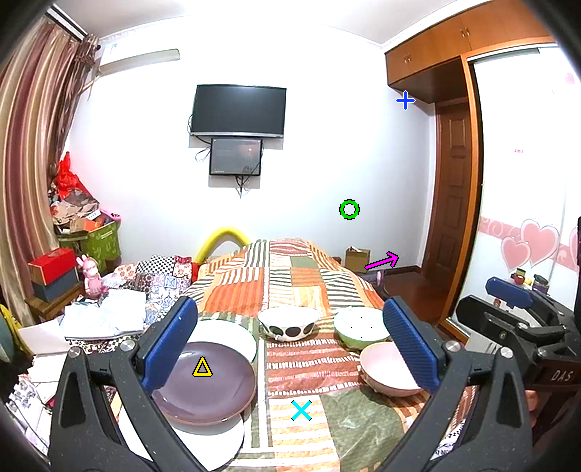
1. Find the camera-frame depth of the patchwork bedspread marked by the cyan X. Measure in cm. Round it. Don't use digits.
twenty-seven centimetres
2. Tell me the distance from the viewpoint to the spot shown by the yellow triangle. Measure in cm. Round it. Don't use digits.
thirty-four centimetres
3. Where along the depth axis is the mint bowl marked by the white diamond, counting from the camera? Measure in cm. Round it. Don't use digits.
fifty-two centimetres
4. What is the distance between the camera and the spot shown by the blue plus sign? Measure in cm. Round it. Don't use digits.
one hundred eighty-seven centimetres
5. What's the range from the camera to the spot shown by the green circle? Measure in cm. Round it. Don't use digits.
two hundred centimetres
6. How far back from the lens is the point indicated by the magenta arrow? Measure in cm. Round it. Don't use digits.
two hundred thirty centimetres
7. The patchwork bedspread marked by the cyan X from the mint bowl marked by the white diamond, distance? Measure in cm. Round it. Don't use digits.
thirty centimetres
